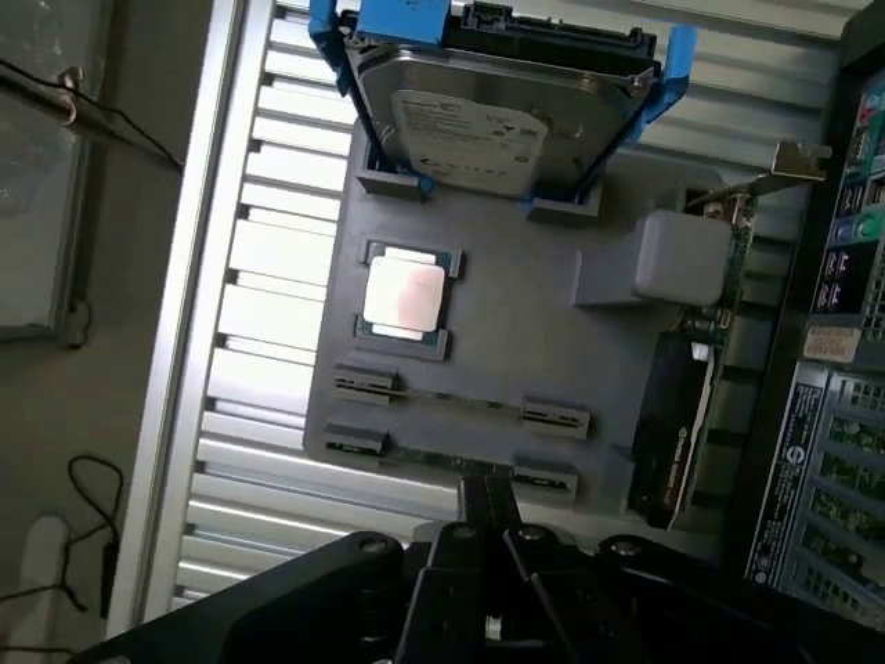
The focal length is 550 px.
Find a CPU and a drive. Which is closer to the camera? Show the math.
CPU: at (405, 295), depth: about 30.4 cm
Drive: at (490, 123), depth: about 20.9 cm
Compare the depths: 20.9 < 30.4
Closer: drive
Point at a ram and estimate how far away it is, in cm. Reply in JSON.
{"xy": [427, 457], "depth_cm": 32.3}
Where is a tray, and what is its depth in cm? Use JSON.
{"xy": [524, 346], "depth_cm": 31.7}
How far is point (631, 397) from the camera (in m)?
0.316
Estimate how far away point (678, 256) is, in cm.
17.7
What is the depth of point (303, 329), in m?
0.329
